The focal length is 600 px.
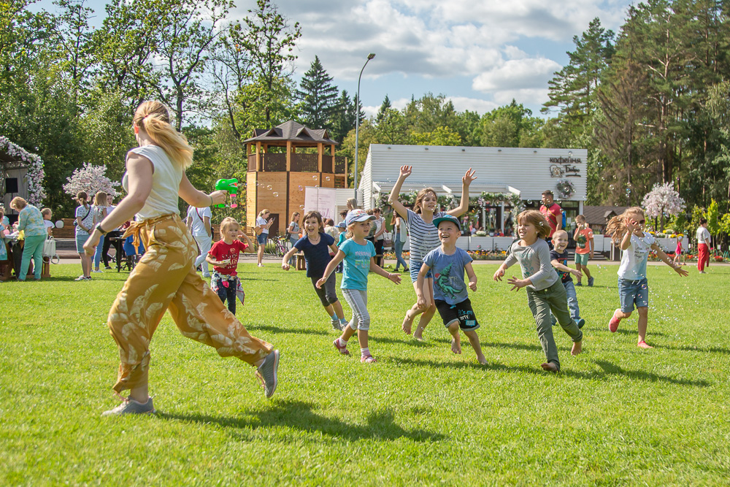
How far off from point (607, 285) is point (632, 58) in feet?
141

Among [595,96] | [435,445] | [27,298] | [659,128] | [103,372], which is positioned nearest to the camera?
[435,445]

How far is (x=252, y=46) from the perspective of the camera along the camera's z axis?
42.4m

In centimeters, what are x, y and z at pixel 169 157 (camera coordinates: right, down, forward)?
(-138, -61, 422)

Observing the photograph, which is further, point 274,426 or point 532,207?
point 532,207

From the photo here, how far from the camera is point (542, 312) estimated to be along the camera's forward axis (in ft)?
19.2

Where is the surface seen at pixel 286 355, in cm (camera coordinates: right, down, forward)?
(-81, 116, 618)

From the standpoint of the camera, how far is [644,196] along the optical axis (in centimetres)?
5041

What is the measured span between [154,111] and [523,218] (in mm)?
3646

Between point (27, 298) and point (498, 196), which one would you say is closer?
point (27, 298)

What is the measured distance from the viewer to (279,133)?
3900 centimetres

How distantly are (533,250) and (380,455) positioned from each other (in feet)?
10.3

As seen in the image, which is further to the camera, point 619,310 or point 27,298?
point 27,298

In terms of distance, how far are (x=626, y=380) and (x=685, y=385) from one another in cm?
49

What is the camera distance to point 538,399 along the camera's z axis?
4.79m

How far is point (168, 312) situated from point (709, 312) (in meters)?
8.93

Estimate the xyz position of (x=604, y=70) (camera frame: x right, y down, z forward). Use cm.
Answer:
(2481, -1795, 6200)

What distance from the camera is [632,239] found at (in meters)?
7.35

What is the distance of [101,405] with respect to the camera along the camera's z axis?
4316 mm

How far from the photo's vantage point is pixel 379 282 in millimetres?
15062

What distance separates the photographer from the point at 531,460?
3.57 metres

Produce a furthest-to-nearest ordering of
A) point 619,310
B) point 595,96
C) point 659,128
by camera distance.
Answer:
point 595,96 > point 659,128 > point 619,310

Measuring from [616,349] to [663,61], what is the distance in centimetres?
5084
